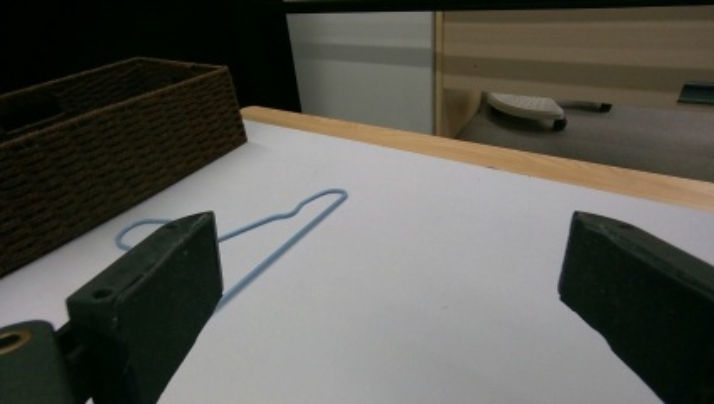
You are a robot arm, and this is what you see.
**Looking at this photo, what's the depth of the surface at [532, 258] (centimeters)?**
32.1 cm.

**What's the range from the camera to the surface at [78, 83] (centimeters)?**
59.8 cm.

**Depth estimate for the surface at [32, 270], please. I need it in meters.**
0.388 m.

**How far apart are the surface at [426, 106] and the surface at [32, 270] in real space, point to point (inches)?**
55.6 in.

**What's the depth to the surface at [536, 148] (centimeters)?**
160.3 cm.

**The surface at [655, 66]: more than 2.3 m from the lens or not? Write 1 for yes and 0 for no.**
0

